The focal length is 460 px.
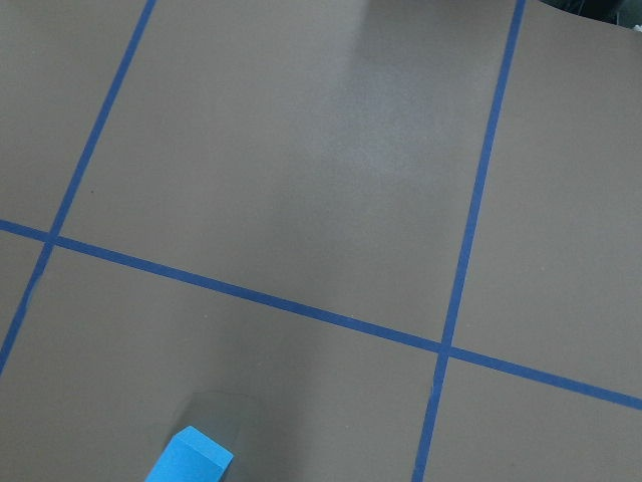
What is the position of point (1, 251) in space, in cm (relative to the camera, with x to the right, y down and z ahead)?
(-32.1, 1.2, 46.3)

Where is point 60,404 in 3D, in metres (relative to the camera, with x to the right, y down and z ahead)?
(-0.245, 0.155, 0.435)

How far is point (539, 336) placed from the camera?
1.502 feet

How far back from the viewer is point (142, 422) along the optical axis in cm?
43.3

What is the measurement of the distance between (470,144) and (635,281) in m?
0.218

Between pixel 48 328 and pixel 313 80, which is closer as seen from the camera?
pixel 48 328

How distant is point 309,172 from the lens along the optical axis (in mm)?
488

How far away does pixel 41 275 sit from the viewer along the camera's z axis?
459mm

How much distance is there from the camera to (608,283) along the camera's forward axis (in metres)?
0.471

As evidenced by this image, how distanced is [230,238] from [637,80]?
0.486m

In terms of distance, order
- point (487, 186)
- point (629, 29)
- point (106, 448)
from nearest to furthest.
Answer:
point (106, 448) < point (487, 186) < point (629, 29)

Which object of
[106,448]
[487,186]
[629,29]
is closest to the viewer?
[106,448]

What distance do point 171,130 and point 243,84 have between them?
0.304 ft

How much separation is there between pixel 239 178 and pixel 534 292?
32.4 cm

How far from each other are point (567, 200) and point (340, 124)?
0.253m

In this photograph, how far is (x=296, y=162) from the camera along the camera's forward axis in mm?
490

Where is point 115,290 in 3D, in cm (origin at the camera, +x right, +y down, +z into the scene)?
(-20.3, 5.1, 45.8)

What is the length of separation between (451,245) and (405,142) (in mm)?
121

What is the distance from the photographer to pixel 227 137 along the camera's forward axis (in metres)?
0.494

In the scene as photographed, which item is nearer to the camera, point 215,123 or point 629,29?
point 215,123

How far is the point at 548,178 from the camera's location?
49.3 centimetres

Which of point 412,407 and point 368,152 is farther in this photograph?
point 368,152

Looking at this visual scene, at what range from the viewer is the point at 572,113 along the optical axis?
20.06 inches
